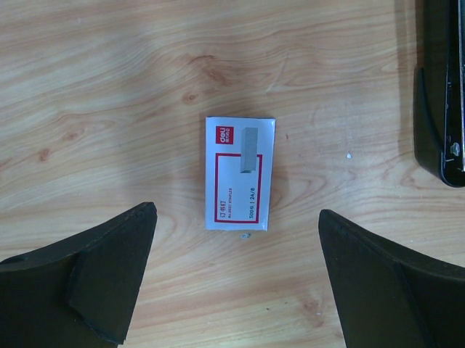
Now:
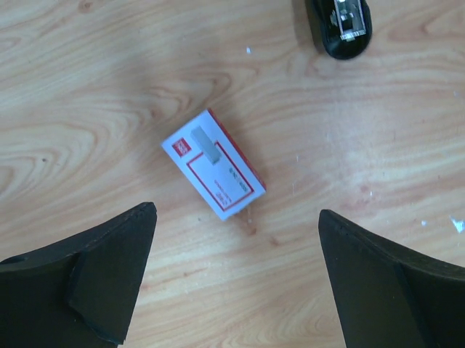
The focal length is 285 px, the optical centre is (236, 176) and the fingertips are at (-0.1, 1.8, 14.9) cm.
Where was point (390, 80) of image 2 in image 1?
out of view
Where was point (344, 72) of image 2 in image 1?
[439, 184]
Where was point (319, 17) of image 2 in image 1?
[436, 142]
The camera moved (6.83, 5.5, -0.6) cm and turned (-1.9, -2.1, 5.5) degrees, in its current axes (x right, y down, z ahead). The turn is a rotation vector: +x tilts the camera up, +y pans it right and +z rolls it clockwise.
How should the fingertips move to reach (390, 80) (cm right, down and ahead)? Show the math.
Same point in image 1: out of view, so can't triangulate
Depth ≈ 18.7 cm
Right of the camera = (x − centre x) × depth / focal length = (390 − 236) × 18.7 / 285 = 10.1 cm
Down from the camera = (y − centre y) × depth / focal length = (80 − 176) × 18.7 / 285 = -6.3 cm
From the fingertips = (right, down, depth) − fingertips = (10.1, -6.3, 18.7) − (-0.1, 1.8, 14.9) = (10.2, -8.1, 3.8) cm
Between the fingers? no
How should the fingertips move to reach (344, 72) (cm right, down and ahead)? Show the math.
Same point in image 1: (439, 184)
Lens distortion: small
Corrected for the turn = (439, 184) rotated by (1.9, 2.1, -5.5) degrees = (455, 154)
Shift in x = 455 − 344 = 111 px
Pixels from centre = 455 − 236 = 219 px
Depth = (focal length × move right − pixels from centre × move ahead) / shift = (285 × 6.83 − 219 × (-0.6)) / 111 = (1946.55 − (-131.4)) / 111 = 2077.95 / 111 = 18.7 cm
Right of the camera = (x − centre x) × depth / focal length = (344 − 236) × 18.7 / 285 = 7.1 cm
Down from the camera = (y − centre y) × depth / focal length = (72 − 176) × 18.7 / 285 = -6.8 cm
From the fingertips = (right, down, depth) − fingertips = (7.1, -6.8, 18.7) − (-0.1, 1.8, 14.9) = (7.2, -8.6, 3.8) cm
Between the fingers? no
